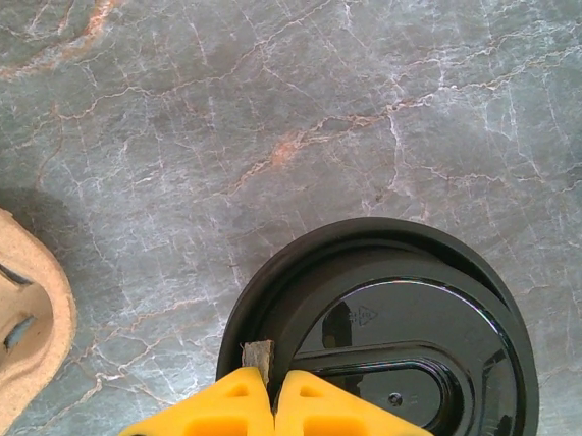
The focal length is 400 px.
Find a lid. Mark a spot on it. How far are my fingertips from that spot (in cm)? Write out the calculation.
Where the fingertips would meet: at (274, 393), depth ≈ 9.4 cm
Lid: at (381, 306), depth ≈ 9.5 cm
Forward = object depth − fingertip depth = 9.5 − 9.4 = 0.1 cm
Right of the fingertips ≈ 2.5 cm
Down from the fingertips ≈ -2.0 cm
Distance = √(forward² + right² + down²) = √(0.1² + 2.5² + (-2.0)²) = 3.2 cm
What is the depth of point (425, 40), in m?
0.215
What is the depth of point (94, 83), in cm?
20.0
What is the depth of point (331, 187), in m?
0.215
